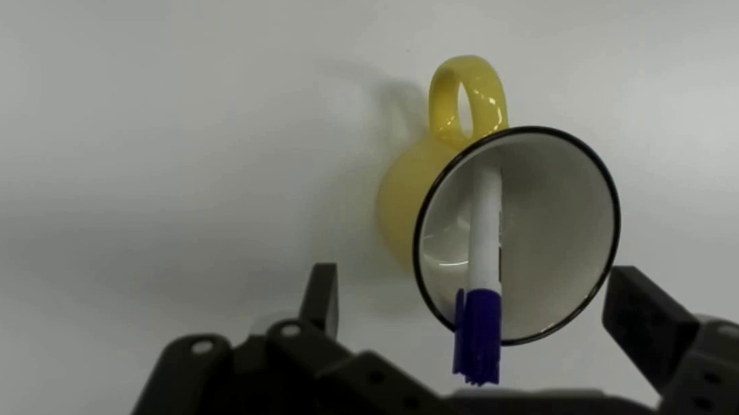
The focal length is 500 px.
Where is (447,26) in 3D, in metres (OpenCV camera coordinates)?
(0.042, -0.098, 0.271)

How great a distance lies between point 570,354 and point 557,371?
1.5 centimetres

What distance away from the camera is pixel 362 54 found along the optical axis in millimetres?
264

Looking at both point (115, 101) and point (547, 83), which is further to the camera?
point (547, 83)

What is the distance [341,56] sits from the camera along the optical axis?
262mm

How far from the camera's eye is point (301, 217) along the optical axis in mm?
275

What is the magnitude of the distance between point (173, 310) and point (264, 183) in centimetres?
8.5

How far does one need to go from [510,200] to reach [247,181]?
14.8 centimetres

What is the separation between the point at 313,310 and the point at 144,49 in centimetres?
17.9

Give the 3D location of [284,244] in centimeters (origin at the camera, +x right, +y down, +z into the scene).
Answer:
(-4.7, 2.1, 27.6)

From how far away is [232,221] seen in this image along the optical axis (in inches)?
10.54

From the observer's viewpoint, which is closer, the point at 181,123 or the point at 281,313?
the point at 181,123

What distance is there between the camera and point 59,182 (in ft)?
0.807

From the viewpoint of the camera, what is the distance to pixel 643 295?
0.135 m

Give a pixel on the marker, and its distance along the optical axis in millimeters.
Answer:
(485, 249), 225 millimeters

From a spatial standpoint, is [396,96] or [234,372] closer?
[234,372]

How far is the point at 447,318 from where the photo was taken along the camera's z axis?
0.209 metres

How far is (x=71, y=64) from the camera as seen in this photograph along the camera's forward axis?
23.7 cm
